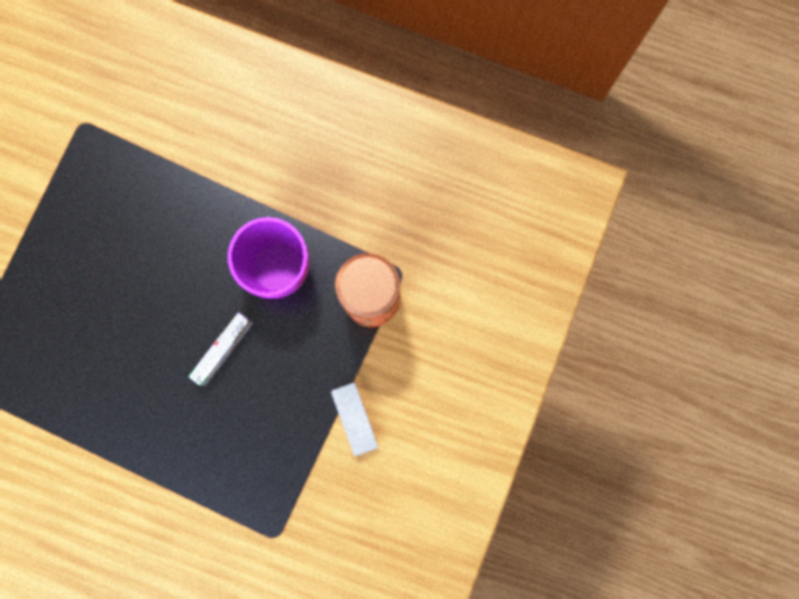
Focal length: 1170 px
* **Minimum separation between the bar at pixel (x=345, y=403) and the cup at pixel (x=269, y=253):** 10 cm
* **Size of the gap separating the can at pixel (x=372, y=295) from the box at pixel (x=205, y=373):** 9 cm
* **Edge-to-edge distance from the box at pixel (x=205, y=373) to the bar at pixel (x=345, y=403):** 10 cm
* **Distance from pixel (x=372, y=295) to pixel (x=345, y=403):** 15 cm
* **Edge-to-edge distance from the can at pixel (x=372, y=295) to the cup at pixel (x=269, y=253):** 3 cm
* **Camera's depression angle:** 85 degrees
